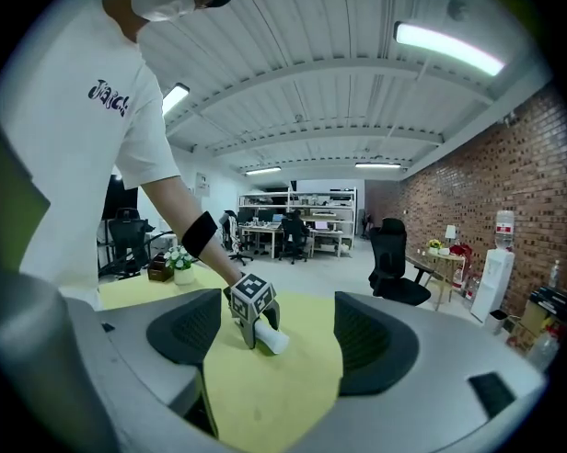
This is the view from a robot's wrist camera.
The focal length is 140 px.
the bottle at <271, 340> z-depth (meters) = 0.29
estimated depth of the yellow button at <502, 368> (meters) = no yellow button visible
